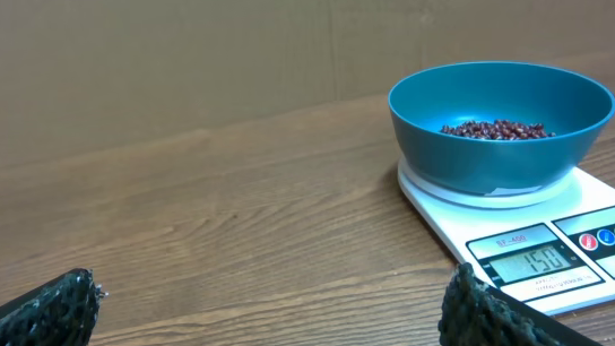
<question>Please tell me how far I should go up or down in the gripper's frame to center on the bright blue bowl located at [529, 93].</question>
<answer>Down 0.026 metres</answer>
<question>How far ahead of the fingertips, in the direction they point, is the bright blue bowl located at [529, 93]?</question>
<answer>0.280 metres</answer>
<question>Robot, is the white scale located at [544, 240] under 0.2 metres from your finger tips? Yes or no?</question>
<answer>No</answer>
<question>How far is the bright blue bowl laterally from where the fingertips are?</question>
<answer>Right 0.249 metres</answer>
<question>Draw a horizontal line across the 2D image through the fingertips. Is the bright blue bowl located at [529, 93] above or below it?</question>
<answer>Above</answer>
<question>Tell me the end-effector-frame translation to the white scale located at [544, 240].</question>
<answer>Right 0.204 metres / down 0.104 metres / forward 0.151 metres</answer>
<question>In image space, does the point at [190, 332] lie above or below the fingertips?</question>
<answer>Below</answer>
